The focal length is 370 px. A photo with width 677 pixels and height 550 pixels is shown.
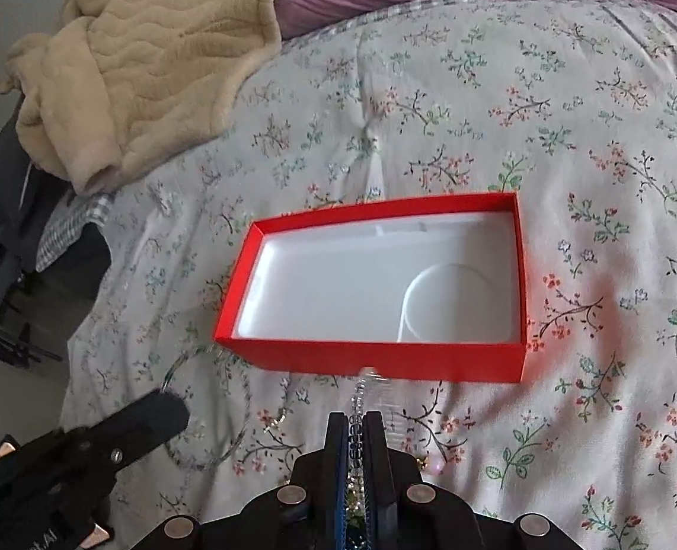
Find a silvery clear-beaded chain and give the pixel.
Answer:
[363, 391]

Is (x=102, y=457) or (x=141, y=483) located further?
(x=141, y=483)

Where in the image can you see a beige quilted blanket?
(147, 43)

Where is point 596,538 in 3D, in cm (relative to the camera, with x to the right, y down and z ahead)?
(13.3, 13.0, 11.5)

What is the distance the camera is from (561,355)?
0.584 ft

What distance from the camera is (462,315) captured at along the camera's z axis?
0.181 m

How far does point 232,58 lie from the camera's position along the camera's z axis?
54.3 cm

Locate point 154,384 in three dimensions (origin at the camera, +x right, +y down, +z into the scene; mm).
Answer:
(-180, 99, 310)

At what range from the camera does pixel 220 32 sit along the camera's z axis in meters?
0.496

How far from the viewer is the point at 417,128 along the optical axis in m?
0.320

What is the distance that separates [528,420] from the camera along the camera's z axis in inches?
6.63

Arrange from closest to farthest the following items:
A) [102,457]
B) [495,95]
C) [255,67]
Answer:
[102,457], [495,95], [255,67]

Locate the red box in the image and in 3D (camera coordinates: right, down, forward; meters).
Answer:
(444,365), at (0.054, 0.046, 0.178)

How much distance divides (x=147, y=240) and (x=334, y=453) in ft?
1.613

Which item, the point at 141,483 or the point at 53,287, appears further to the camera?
the point at 53,287

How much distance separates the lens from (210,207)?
0.413 metres

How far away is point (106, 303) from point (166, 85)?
15.43 inches

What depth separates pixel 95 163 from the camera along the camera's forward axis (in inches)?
21.36

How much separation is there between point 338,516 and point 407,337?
0.127 metres

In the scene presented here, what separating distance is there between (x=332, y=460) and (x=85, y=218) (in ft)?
2.691
